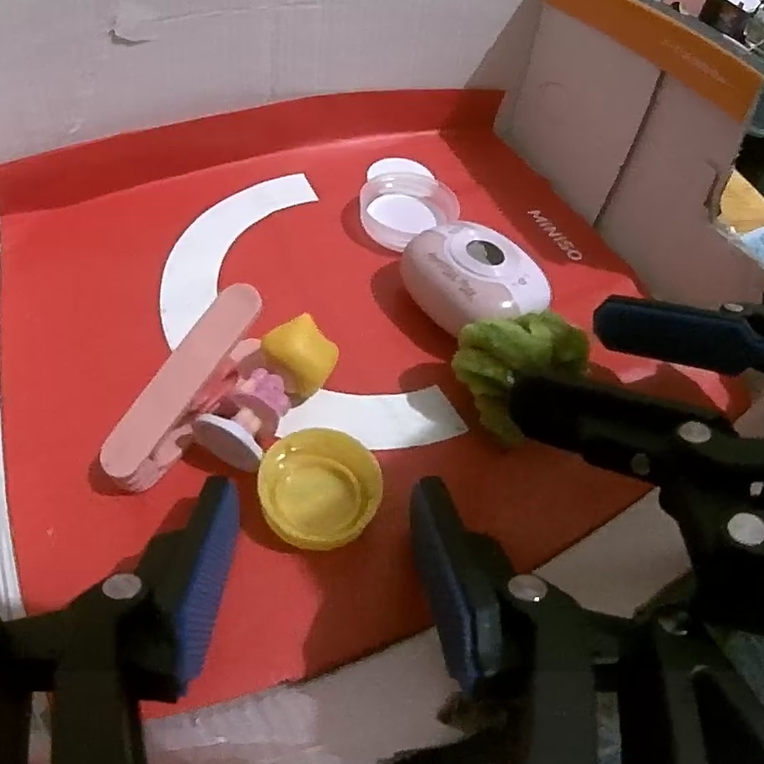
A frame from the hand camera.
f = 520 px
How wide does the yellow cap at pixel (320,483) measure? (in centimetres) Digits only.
3.0
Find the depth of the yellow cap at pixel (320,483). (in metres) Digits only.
0.127
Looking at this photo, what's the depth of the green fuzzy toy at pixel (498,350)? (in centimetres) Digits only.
13.6
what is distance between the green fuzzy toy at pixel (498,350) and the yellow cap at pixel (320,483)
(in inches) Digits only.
2.4
